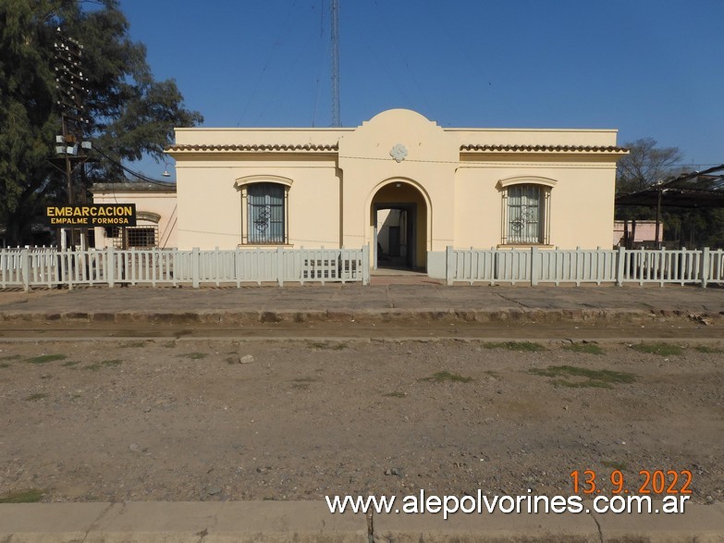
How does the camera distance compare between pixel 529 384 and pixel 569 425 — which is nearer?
pixel 569 425

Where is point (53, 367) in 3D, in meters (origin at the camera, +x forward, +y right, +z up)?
(6.10, -3.71, -1.16)

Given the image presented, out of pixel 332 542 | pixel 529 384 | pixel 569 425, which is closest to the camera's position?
pixel 332 542

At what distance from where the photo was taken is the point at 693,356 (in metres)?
6.65

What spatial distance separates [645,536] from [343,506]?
1.62 m

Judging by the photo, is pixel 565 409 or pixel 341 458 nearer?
pixel 341 458

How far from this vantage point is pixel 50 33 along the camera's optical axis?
78.8 ft

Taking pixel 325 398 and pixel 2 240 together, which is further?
pixel 2 240

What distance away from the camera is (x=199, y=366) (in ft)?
20.2

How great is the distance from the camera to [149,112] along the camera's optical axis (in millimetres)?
32531

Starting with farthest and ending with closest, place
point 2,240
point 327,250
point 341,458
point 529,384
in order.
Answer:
point 2,240 → point 327,250 → point 529,384 → point 341,458

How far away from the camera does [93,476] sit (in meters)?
3.32

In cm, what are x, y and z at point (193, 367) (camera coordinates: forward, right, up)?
(611, -203, -116)

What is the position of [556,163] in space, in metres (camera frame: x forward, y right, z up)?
(16.08, 6.15, 3.43)

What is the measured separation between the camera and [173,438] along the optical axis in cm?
396

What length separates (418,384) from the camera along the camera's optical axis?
538 cm

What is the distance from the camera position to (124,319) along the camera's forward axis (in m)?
9.31

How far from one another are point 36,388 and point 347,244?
11.1 metres

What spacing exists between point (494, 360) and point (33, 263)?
39.5 feet

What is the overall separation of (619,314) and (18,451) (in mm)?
9161

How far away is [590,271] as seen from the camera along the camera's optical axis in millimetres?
13625

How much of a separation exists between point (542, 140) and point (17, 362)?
15347mm

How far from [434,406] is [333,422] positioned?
981mm
